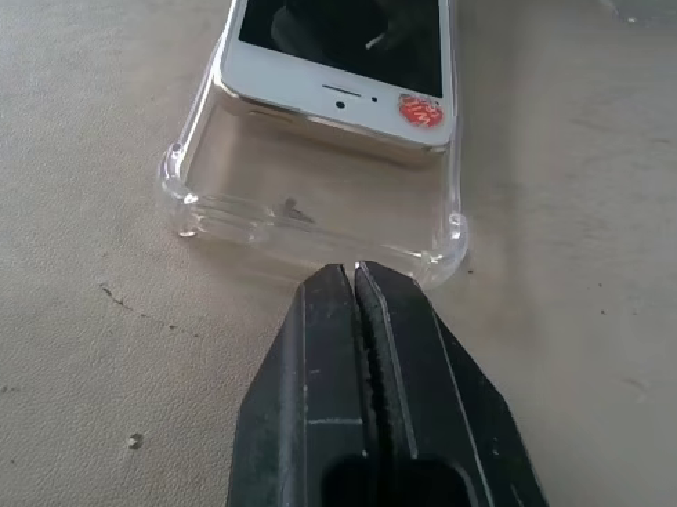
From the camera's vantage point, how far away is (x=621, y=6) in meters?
0.202

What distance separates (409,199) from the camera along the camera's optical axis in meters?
0.122

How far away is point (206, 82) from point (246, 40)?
0.015 metres

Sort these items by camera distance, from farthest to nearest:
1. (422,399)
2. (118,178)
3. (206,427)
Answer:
(118,178) > (206,427) > (422,399)

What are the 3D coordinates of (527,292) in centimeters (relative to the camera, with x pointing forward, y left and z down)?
(11.7, -3.9, 0.8)

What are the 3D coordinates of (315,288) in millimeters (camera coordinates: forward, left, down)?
(91, 4, 6)

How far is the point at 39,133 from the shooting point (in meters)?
0.112

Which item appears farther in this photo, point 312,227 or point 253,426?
point 312,227

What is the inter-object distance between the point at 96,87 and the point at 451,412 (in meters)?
0.108

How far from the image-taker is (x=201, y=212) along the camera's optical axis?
0.352 ft

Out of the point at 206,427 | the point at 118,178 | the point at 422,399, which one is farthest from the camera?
the point at 118,178

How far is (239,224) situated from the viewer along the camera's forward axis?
10.8cm

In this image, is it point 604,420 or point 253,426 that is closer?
point 253,426

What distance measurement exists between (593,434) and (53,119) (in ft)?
0.419

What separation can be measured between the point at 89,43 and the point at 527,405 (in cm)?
13.1

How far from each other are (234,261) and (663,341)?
94 mm

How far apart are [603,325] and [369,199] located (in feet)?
0.187

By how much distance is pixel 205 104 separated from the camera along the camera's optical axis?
122 mm

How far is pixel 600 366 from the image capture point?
114mm

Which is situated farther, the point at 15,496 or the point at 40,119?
the point at 40,119

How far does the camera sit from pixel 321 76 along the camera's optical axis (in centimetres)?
12.2

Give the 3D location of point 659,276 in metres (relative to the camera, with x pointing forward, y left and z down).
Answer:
(0.132, -0.075, 0.006)

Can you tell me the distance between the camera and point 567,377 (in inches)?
4.36
